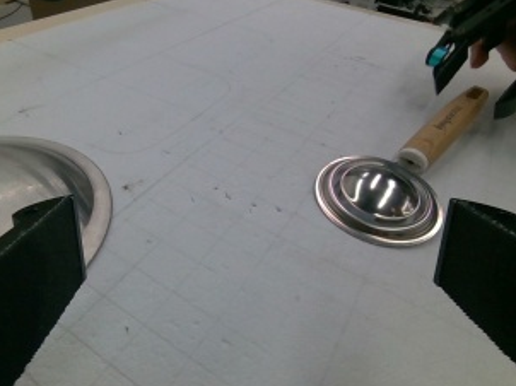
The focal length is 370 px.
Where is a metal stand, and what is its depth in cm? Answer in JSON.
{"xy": [9, 173], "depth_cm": 21.1}
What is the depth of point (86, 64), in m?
0.341
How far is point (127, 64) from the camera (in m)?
0.345
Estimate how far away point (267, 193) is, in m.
0.222
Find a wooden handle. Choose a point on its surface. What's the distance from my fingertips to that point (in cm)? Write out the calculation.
Where the fingertips would meet: at (255, 212), depth ≈ 11.2 cm
Wooden handle: at (424, 147), depth ≈ 24.4 cm
Forward = object depth − fingertip depth = 24.4 − 11.2 = 13.2 cm
Right of the fingertips ≈ 12.5 cm
Down from the fingertips ≈ -3.5 cm
Total distance = √(forward² + right² + down²) = √(13.2² + 12.5² + (-3.5)²) = 18.5 cm
